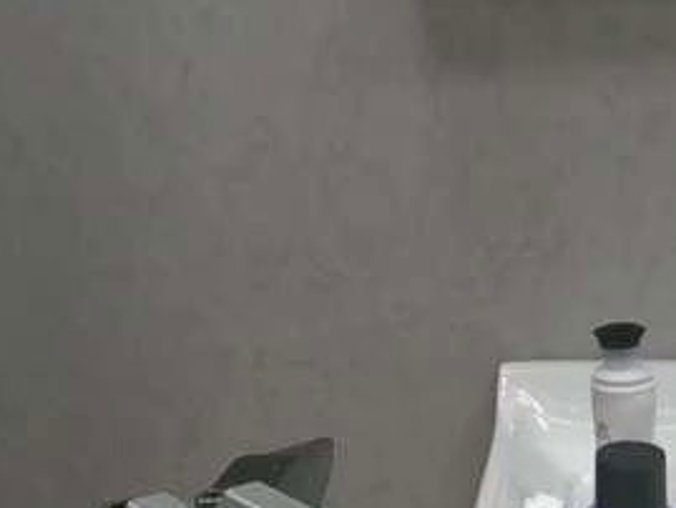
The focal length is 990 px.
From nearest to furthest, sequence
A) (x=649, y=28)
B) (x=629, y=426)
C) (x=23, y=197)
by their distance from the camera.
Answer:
(x=629, y=426) → (x=649, y=28) → (x=23, y=197)

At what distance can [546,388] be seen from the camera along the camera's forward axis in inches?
30.64

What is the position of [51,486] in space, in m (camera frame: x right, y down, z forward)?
(-0.248, 0.206, 0.937)

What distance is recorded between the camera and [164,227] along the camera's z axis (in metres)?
0.867

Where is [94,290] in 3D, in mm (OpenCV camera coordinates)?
(-202, 31, 892)

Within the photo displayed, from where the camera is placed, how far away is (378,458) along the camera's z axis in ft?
2.830

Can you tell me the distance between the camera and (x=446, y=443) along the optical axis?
845 millimetres

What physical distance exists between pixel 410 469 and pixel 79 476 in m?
0.297

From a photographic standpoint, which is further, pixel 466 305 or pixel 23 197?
pixel 23 197

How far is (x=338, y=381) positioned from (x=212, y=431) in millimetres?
122

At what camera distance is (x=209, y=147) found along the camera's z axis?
845 millimetres

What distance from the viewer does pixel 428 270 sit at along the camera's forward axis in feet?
2.691

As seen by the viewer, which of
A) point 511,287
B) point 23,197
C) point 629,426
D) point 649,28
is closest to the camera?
point 629,426

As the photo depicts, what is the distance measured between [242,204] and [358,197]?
0.098 metres

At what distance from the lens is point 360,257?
0.832 metres

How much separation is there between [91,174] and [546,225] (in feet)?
1.255

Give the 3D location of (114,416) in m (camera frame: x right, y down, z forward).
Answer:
(-0.189, 0.141, 0.910)

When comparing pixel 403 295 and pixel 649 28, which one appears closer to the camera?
pixel 649 28

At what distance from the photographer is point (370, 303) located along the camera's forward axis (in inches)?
32.95

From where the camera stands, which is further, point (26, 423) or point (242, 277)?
point (26, 423)

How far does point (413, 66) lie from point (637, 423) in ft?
1.141

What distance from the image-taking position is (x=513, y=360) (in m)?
0.817

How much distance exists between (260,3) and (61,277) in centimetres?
29.1
